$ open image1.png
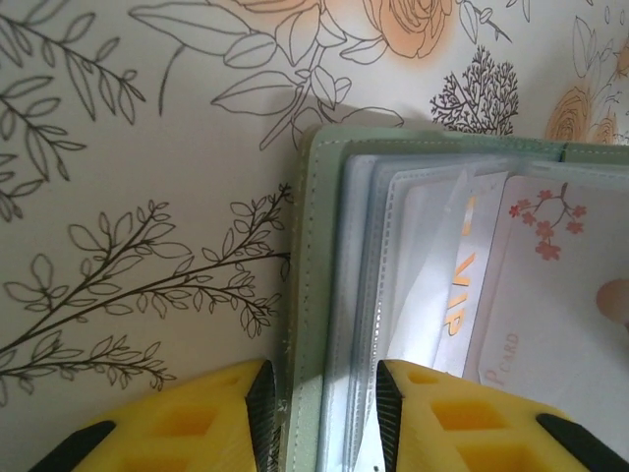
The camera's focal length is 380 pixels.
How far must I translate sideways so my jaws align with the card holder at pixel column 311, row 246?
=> 0.3 cm to the left
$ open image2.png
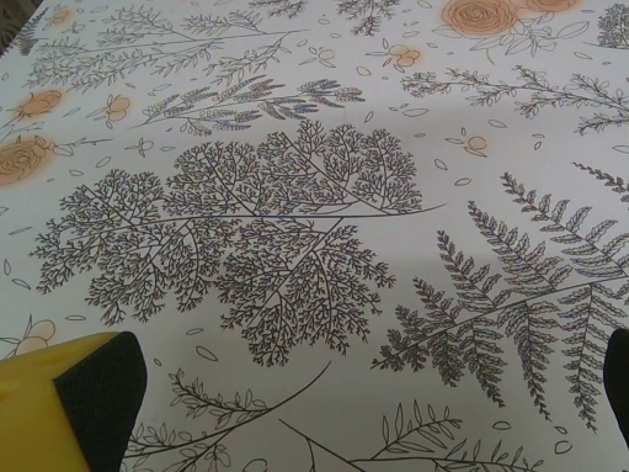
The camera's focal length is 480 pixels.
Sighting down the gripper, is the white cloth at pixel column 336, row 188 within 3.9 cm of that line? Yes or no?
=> yes
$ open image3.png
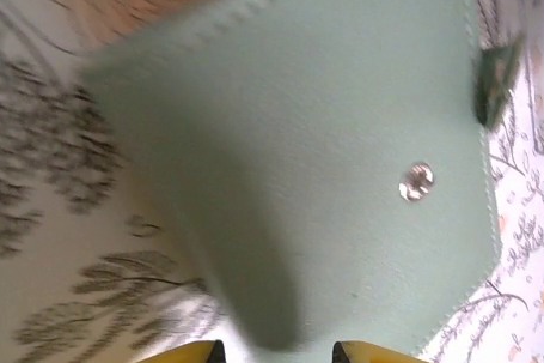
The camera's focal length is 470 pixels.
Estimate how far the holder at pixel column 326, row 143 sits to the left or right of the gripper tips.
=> 0.8 cm to the right
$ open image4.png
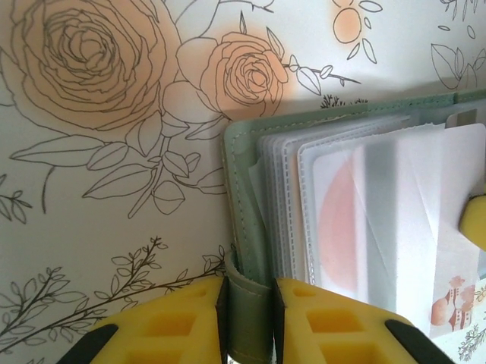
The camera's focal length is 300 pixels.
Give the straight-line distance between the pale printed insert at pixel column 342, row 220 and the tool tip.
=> 3.7 cm
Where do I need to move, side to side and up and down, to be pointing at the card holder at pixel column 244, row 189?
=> 0.2 cm to the left, 3.1 cm up
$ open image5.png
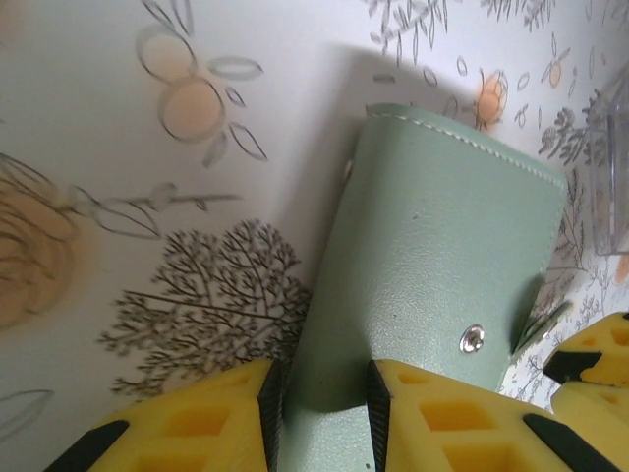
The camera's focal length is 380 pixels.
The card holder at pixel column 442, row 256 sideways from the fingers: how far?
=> 2.9 cm to the right
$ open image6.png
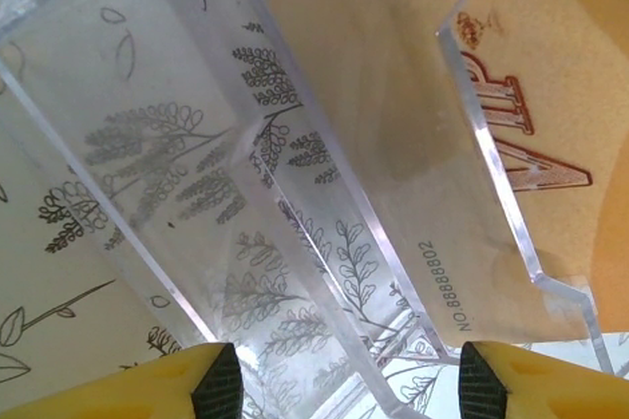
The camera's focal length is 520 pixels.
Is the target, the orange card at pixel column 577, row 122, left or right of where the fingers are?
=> right
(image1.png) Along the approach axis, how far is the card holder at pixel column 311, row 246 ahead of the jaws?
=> 0.6 cm
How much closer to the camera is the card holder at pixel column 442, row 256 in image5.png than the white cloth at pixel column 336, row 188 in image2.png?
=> 10.2 cm
